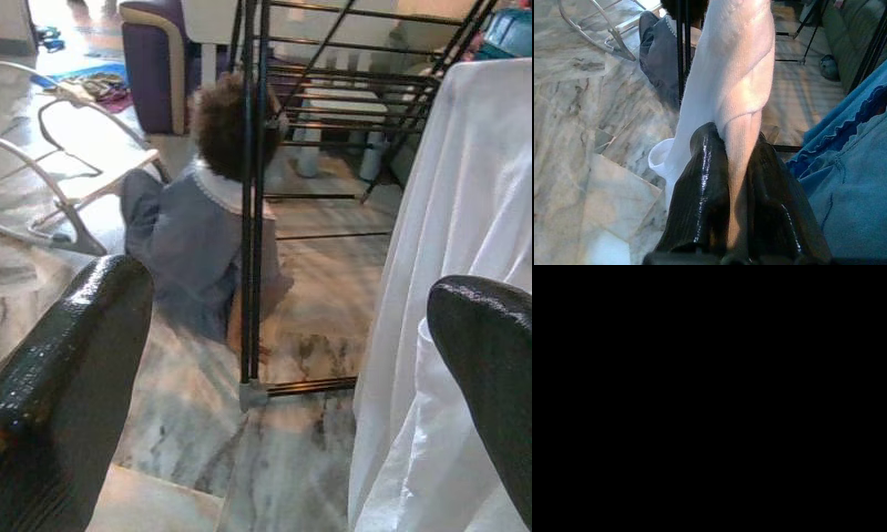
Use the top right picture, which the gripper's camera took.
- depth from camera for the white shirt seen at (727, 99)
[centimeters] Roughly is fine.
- Looks like 7 cm.
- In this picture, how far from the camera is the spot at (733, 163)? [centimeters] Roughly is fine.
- I'd estimate 7 cm.
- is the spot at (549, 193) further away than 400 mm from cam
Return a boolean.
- True
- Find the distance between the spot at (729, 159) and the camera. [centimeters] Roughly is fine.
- The camera is 7 cm from the spot at (729, 159).
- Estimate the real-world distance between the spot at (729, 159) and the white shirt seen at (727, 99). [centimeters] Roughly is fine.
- The distance is about 2 cm.
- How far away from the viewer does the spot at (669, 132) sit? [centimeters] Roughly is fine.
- I'd say 97 cm.
